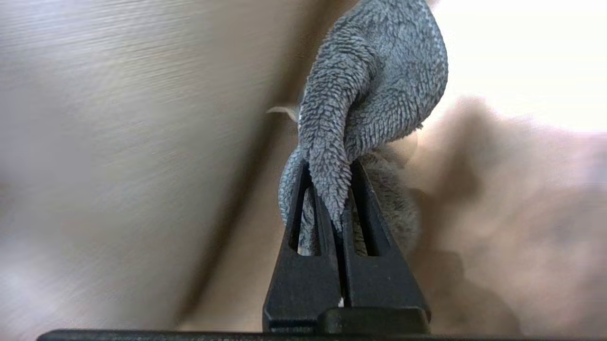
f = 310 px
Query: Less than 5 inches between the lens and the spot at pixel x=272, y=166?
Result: no
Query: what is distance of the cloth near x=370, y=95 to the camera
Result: roughly 4.8 inches
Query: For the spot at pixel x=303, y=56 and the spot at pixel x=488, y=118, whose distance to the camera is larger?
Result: the spot at pixel x=303, y=56
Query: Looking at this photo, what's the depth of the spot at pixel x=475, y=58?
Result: roughly 6.7 inches
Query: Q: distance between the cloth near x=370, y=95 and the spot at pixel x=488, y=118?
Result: roughly 3.4 inches
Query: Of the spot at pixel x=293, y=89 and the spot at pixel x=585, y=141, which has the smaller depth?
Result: the spot at pixel x=585, y=141
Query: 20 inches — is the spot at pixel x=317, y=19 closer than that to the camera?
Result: yes
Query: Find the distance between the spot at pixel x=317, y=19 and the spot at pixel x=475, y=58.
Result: roughly 3.9 inches
